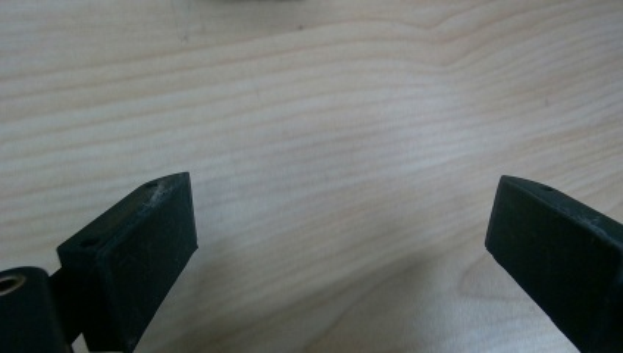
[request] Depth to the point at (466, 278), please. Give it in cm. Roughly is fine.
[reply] 11 centimeters
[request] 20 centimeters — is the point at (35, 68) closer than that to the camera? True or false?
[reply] True
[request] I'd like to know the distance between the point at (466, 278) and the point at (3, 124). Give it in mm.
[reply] 183 millimeters
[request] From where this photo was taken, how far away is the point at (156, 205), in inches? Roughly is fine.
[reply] 3 inches
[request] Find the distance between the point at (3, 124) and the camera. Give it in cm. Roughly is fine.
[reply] 12 centimeters
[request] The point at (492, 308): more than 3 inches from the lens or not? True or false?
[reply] True
